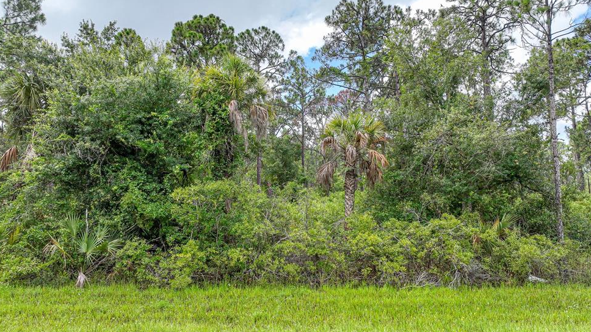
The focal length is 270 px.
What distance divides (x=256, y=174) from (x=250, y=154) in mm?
10198

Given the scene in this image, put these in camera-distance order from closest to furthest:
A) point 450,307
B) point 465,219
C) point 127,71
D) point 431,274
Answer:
point 450,307, point 431,274, point 465,219, point 127,71

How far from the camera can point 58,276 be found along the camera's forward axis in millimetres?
6615

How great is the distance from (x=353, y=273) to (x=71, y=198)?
7.73 m

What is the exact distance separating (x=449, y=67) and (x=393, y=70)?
588cm

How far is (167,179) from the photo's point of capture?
25.1 feet

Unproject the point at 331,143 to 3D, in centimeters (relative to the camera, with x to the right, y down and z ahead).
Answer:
(131, -81, 984)

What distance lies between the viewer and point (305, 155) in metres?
28.6

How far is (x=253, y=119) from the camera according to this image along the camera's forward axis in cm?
885

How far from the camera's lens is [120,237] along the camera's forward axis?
7055 millimetres

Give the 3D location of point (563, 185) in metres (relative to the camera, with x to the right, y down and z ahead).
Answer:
(9.13, 0.67, 9.26)

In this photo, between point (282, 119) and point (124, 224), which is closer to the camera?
point (124, 224)

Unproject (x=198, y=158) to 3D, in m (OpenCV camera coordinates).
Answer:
(-2.80, -0.22, 7.88)

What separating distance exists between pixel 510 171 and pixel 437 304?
6.14 metres

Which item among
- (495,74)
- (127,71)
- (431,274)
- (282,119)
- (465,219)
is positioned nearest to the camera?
(431,274)

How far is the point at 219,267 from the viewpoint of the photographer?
6.68 m

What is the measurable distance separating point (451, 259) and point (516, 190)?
4978 mm

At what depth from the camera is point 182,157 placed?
26.4ft

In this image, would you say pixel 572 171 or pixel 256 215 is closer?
pixel 256 215

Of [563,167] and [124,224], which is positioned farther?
[563,167]

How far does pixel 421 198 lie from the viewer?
9064 mm

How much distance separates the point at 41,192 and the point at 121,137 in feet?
8.37

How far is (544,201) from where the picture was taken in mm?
8901
